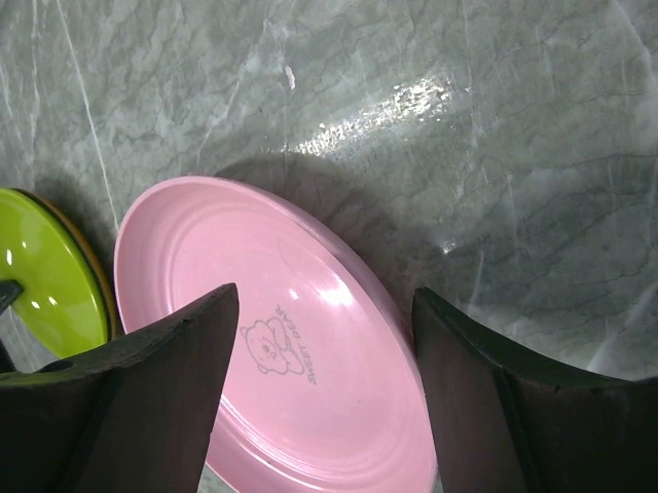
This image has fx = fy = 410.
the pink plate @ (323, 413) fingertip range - 9.1 centimetres
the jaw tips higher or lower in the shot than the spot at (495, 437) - higher
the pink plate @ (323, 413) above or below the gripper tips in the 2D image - below
